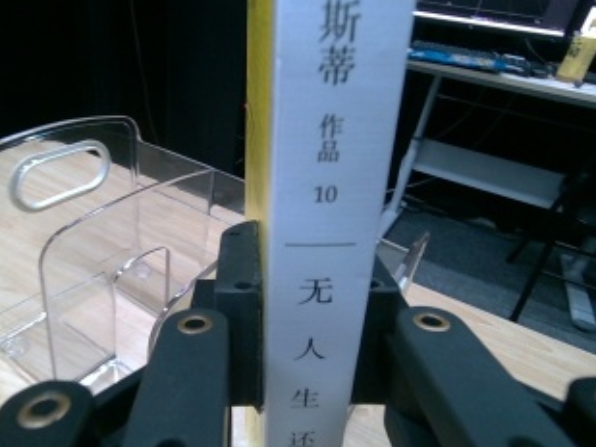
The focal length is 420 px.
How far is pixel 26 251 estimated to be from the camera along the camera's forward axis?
0.274 meters

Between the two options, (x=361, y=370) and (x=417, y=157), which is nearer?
(x=361, y=370)

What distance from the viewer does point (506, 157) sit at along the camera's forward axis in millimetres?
1740

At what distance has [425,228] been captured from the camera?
182.9 cm

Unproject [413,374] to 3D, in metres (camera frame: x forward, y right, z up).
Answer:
(0.066, 0.018, -0.023)

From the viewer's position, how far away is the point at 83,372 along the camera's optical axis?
265 millimetres

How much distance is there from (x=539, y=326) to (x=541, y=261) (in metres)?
0.237

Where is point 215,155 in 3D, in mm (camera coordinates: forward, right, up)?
(1629, -329, 270)

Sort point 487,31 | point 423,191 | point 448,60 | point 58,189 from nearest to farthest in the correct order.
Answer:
point 58,189 → point 448,60 → point 487,31 → point 423,191

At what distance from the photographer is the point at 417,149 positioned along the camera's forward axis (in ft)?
5.805

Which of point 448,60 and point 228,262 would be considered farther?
point 448,60

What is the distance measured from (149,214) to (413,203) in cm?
178.7

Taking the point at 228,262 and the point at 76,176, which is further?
the point at 76,176

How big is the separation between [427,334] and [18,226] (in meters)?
0.283

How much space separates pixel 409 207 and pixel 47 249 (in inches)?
73.22

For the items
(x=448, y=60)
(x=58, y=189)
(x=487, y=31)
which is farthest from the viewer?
(x=487, y=31)

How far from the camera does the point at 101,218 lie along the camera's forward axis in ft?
0.782

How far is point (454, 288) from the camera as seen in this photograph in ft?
4.934

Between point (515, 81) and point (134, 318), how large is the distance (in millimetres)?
1237

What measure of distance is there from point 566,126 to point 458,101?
0.375m

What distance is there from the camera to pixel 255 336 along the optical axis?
0.077 metres

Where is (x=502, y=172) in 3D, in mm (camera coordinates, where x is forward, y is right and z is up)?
(1696, 778, 196)

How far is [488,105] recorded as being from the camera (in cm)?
168.3
